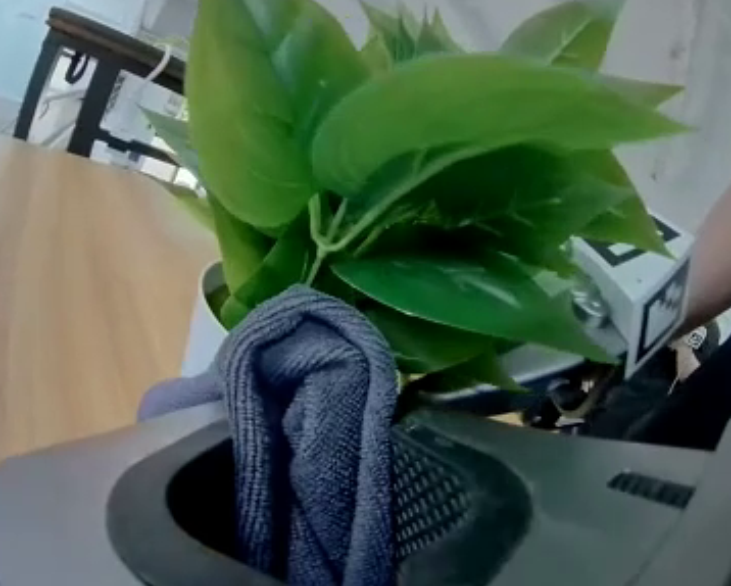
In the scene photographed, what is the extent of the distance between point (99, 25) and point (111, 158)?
333mm

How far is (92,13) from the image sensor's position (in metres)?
2.053

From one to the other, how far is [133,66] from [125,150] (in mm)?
209

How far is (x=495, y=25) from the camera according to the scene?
2916 millimetres

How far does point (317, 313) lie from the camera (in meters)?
0.087

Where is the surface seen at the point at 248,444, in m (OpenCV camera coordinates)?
(-0.030, 0.041, 0.076)

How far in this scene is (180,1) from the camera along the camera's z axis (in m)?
3.125

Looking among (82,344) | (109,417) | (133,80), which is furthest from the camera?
(133,80)

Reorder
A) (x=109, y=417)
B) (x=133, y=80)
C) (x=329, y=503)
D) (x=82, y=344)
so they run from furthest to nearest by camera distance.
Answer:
1. (x=133, y=80)
2. (x=82, y=344)
3. (x=109, y=417)
4. (x=329, y=503)

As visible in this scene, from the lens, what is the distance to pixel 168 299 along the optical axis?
25.4 cm

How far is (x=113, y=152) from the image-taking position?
56.6 cm

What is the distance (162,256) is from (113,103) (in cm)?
58.3

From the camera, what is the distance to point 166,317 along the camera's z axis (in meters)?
0.232

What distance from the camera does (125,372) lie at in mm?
165

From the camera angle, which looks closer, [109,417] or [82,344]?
[109,417]

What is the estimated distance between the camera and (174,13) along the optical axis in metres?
3.242

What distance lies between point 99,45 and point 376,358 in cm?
84.2

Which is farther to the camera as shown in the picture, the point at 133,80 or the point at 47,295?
the point at 133,80

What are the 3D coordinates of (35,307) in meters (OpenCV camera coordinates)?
(-0.228, 0.020, 0.146)

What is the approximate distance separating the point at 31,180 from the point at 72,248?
0.600ft

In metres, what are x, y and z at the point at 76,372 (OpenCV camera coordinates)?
(-0.171, 0.056, 0.139)
